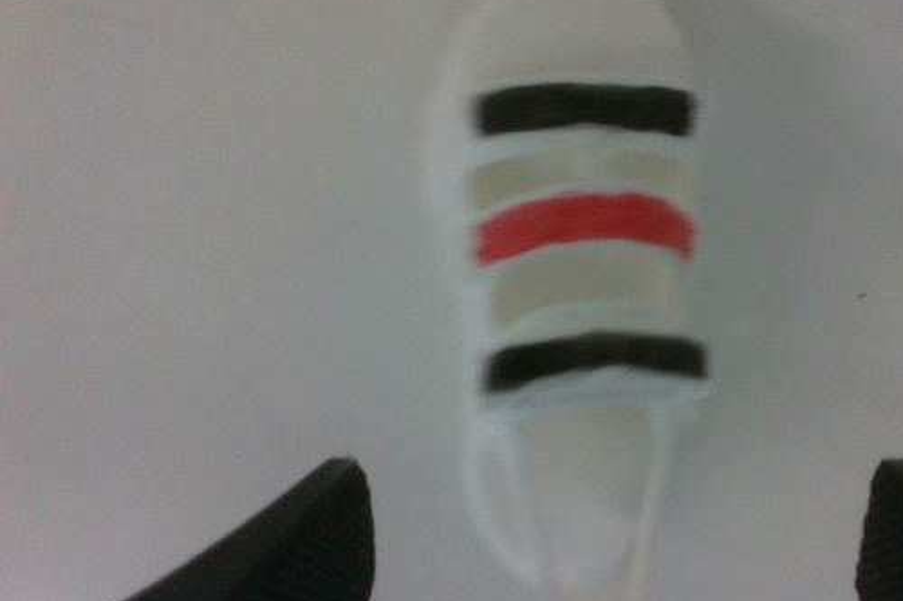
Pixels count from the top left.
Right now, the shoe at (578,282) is four centimetres from the gripper tips.
